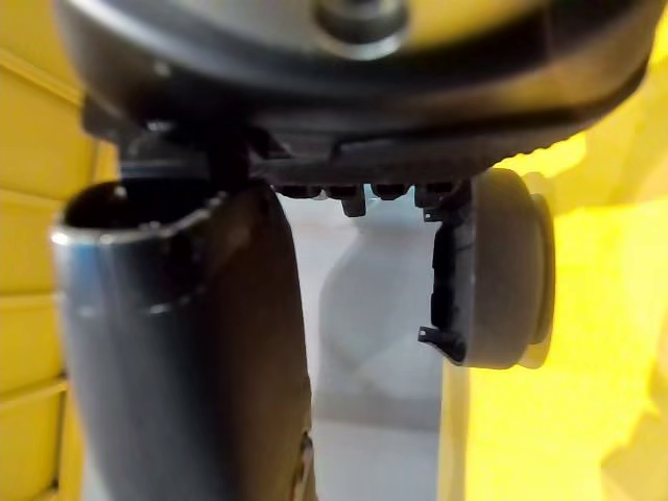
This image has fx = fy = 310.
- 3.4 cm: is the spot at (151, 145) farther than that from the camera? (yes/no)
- Yes.
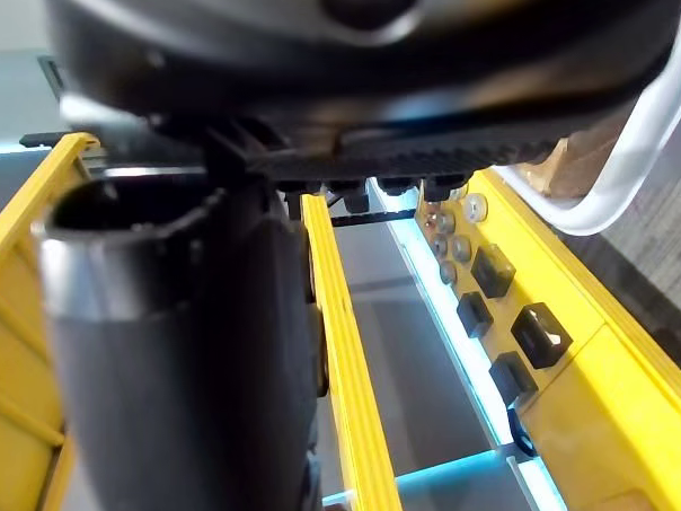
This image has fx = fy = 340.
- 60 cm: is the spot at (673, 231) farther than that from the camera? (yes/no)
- Yes.
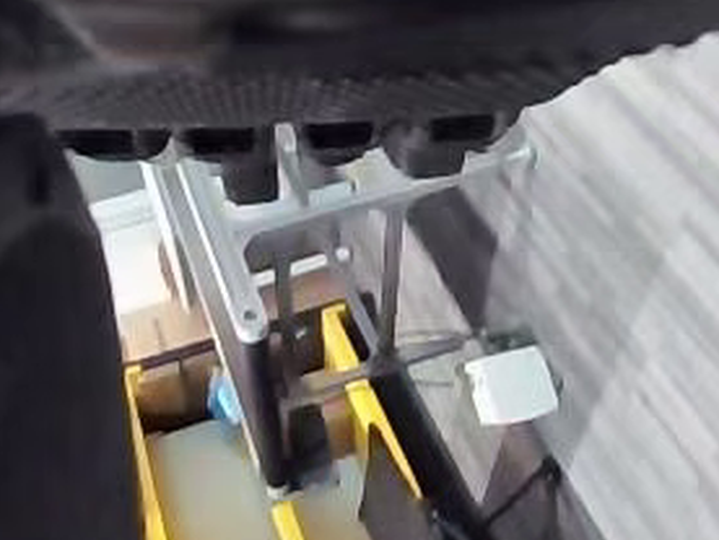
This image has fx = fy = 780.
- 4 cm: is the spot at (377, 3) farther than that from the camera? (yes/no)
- Yes.
